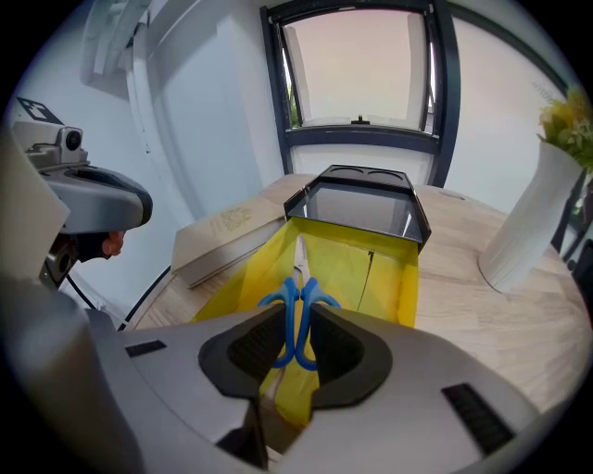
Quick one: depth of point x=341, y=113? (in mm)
708 mm, roughly.
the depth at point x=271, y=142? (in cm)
69.3 cm or so.
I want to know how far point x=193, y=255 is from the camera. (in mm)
192 mm.
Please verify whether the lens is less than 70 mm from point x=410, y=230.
no
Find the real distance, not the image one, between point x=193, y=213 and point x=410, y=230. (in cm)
Close to 131.5 cm.
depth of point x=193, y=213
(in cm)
Roughly 98.5 cm.
